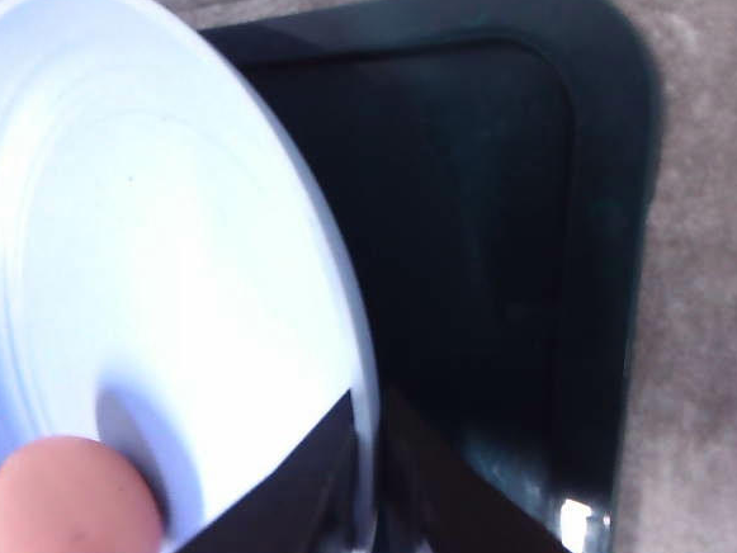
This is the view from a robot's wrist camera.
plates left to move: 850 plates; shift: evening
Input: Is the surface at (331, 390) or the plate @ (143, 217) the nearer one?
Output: the surface at (331, 390)
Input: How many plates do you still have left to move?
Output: I have 850 plates left to move.
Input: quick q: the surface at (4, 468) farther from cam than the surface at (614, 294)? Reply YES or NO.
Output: YES
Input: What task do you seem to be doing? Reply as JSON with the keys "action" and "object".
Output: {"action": "holding by the rim above a dark container", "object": "white plate"}
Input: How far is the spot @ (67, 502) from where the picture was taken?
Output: 16.8 centimeters
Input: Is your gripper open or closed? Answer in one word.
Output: Closed
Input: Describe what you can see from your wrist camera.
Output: A white, round, plate-like item fills the left side of the view, with dark gripper jaws at its rim near the bottom and a rounded pinkish object at the lower left. Behind it is a very dark tray or bin with rounded corners, resting on a mottled grey-brown surface. The picture is rather blurry.
